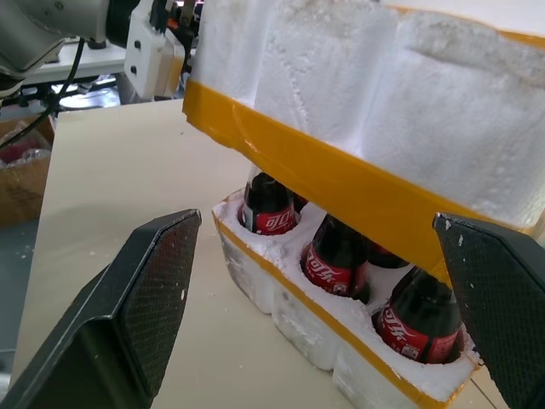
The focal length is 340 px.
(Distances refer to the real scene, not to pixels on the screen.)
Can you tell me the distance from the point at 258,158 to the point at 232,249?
5.84 inches

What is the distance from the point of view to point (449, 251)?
93 mm

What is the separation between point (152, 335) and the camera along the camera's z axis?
0.068m

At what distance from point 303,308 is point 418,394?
9.8 cm

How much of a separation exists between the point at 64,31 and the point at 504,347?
1.103 ft

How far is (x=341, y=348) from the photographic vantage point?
257 millimetres

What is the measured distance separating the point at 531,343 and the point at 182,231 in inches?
3.10

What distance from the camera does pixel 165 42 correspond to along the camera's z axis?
220 millimetres

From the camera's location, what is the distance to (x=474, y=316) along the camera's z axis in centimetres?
8.0

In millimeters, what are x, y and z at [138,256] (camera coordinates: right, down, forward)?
(-26, 11, 67)

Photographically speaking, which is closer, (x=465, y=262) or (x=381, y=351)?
(x=465, y=262)

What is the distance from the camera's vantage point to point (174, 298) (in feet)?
0.259

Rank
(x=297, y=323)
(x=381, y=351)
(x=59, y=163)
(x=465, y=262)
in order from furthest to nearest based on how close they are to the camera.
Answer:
(x=59, y=163), (x=297, y=323), (x=381, y=351), (x=465, y=262)

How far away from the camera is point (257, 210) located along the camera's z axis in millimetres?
313

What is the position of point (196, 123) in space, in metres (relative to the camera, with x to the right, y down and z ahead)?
(-0.053, -0.059, 0.246)

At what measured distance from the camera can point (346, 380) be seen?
27.3 cm

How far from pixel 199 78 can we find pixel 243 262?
6.82 inches

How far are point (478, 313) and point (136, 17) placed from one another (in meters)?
0.247

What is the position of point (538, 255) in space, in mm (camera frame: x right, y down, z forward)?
(55, 10, 67)

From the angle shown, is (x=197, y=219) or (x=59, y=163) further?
(x=59, y=163)

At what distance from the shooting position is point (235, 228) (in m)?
0.322

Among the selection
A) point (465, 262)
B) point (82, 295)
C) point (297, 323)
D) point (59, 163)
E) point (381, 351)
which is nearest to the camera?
point (82, 295)

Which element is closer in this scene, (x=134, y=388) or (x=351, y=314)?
(x=134, y=388)
